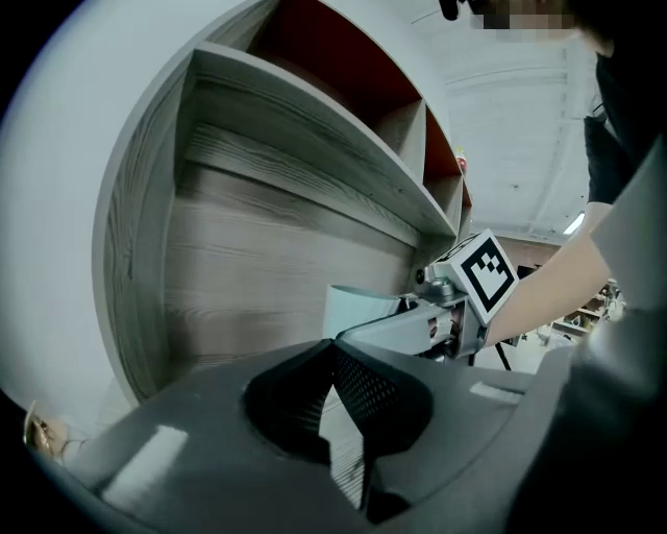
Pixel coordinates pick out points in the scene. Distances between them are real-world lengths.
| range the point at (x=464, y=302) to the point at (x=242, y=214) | 0.273 metres |
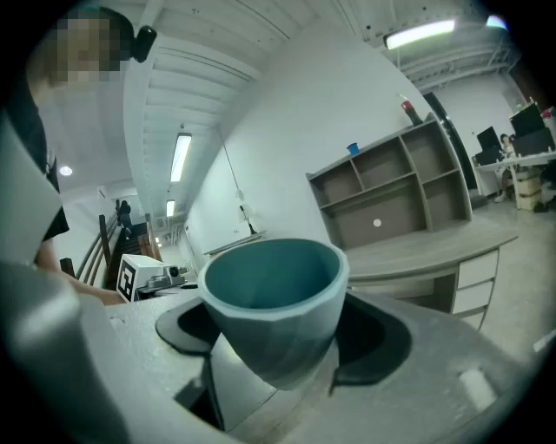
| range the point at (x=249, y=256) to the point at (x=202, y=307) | 0.051 metres |
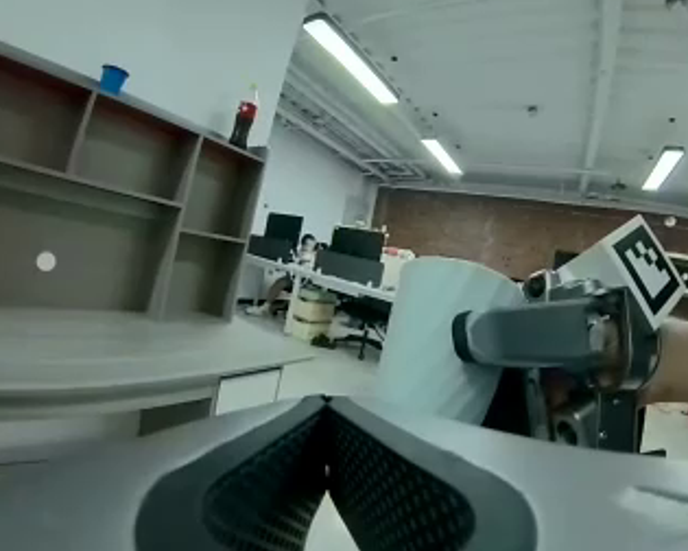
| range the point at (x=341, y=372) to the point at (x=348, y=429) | 2.921 metres |
